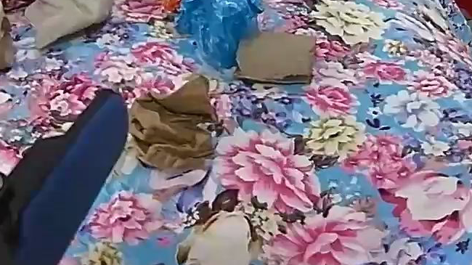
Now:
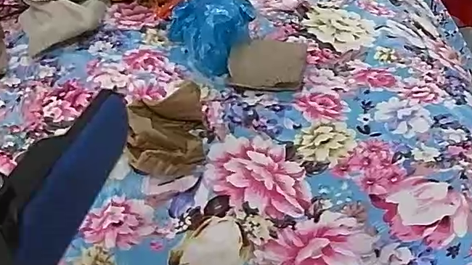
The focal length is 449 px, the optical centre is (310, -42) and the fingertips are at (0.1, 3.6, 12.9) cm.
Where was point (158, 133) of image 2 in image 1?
[167, 127]
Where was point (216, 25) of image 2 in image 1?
[225, 18]
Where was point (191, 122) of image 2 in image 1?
[199, 115]
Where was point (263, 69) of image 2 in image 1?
[272, 62]
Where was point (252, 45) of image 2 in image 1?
[261, 37]
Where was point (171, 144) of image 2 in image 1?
[179, 138]
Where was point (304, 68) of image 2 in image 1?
[313, 61]
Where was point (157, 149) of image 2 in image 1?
[165, 143]
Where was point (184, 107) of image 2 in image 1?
[192, 100]
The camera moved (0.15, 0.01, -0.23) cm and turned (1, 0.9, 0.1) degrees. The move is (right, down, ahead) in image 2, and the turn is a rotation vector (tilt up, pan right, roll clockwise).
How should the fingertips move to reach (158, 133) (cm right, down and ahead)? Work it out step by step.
In image 1: (167, 127)
Lens distortion: too large to triangulate
Depth ~ 21.9 cm
Right of the camera ~ -8.2 cm
Down from the camera ~ 9.4 cm
From the fingertips = (right, down, depth) - fingertips = (-8.2, 9.4, 21.9) - (0.1, 3.6, 12.9) = (-8.3, 5.8, 9.0) cm
Is that point where the fingertips would close? no
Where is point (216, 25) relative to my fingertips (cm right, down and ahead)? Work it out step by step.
In image 1: (225, 18)
Lens distortion: small
With the camera's turn undone = (225, 18) rotated by (-1, -0.9, -0.1) degrees = (218, 26)
Shift in x = 218 - 216 = 2 px, too small to triangulate
Depth ~ 30.6 cm
Right of the camera ~ -6.5 cm
Down from the camera ~ 4.7 cm
From the fingertips = (right, down, depth) - fingertips = (-6.5, 4.7, 30.6) - (0.1, 3.6, 12.9) = (-6.6, 1.1, 17.7) cm
Is that point where the fingertips would close? no
